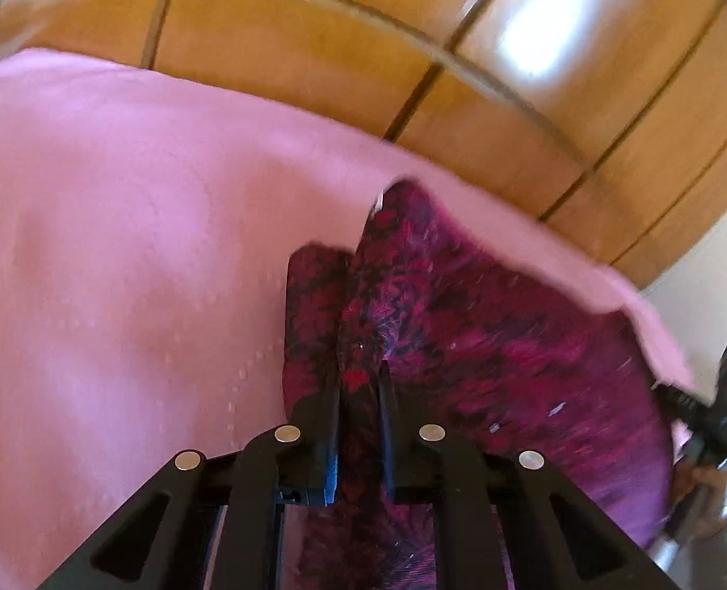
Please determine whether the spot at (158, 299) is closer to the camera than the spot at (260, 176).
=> yes
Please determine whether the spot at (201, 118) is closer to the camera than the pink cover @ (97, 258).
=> no
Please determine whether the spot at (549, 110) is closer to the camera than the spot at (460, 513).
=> no
